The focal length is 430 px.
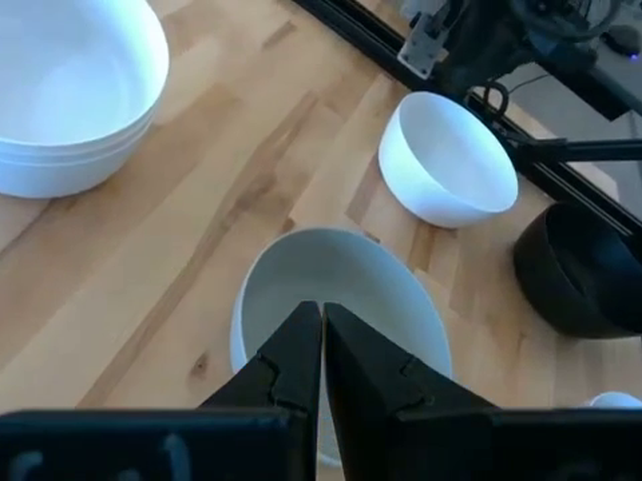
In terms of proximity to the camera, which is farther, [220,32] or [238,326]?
[220,32]

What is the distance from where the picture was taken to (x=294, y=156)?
1.393 ft

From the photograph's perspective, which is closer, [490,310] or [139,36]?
[139,36]

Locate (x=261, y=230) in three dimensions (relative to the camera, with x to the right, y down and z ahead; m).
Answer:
(-0.050, -0.008, 0.359)

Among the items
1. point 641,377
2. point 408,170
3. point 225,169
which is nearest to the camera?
point 225,169

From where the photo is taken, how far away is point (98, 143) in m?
0.241

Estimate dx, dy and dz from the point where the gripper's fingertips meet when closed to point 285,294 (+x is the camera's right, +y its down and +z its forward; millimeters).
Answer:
(-28, 21, 220)

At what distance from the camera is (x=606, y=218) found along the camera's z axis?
2.176 feet

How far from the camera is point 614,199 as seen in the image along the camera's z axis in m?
0.717

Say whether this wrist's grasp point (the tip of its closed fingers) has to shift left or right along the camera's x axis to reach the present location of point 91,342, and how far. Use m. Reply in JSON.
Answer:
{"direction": "left", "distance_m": 0.140}

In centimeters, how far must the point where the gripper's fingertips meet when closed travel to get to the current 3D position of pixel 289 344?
3.1

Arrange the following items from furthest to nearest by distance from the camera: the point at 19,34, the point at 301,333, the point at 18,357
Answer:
the point at 19,34 → the point at 18,357 → the point at 301,333

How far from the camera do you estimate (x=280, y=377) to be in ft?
0.215

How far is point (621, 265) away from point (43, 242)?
23.47 inches

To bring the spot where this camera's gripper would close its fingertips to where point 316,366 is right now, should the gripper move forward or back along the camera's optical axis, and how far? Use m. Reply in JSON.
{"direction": "back", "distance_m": 0.039}

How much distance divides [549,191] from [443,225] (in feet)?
0.852

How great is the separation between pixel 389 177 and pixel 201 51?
23.4cm

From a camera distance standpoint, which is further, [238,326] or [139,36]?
[139,36]

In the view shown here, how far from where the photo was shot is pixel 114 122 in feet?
0.998

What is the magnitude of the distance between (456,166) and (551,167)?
0.637ft

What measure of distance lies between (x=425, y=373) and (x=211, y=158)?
0.335 m

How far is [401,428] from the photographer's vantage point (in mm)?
55

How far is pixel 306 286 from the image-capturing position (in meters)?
0.341

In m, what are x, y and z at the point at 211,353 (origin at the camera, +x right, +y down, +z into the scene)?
(-0.074, 0.076, 0.286)

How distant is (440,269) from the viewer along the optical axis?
1.466ft

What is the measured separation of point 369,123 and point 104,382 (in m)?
0.397

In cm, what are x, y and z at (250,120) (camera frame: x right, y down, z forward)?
(-6.9, -11.7, 41.9)
